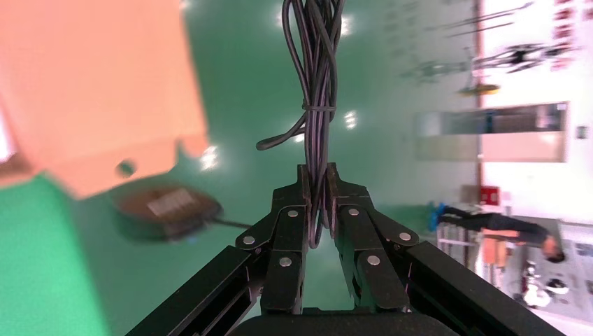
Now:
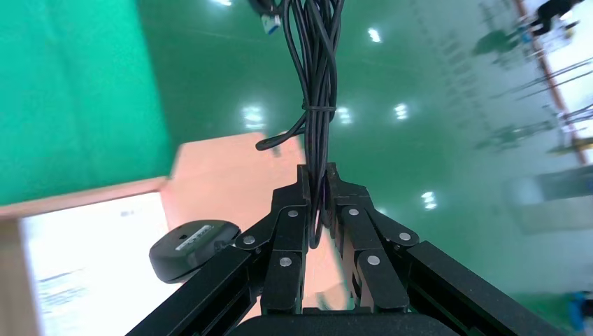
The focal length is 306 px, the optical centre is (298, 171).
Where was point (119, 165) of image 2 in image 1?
out of view
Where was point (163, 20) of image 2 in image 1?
out of view
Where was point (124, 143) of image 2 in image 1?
out of view
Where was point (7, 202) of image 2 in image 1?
out of view
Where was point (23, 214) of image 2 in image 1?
out of view
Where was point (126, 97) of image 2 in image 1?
out of view
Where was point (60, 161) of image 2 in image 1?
out of view
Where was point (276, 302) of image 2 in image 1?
on the gripper
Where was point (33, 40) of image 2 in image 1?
out of view
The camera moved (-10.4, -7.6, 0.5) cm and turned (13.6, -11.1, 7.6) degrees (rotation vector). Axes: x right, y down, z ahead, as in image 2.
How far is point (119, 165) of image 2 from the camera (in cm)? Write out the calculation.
Match in image 1: out of view, so can't triangulate
Depth by eye ≈ 40.8 cm
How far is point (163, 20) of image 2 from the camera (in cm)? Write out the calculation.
Match in image 1: out of view, so can't triangulate
Depth by eye ≈ 50.7 cm
